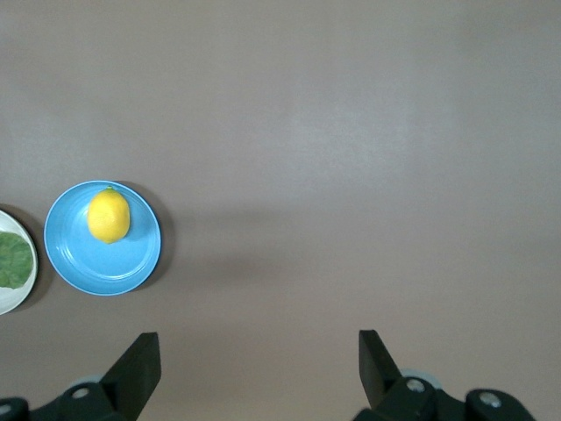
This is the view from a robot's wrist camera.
Question: Tell me if the lemon at (109, 216) is wider than 0.04 metres. Reply YES or NO.
Answer: YES.

Question: I want to know how far the blue plate at (118, 263) is from the camera. Answer in m.
Answer: ~0.587 metres.

Question: please estimate depth for the lemon at (109, 216)
Answer in m.
Answer: ~0.528 metres.

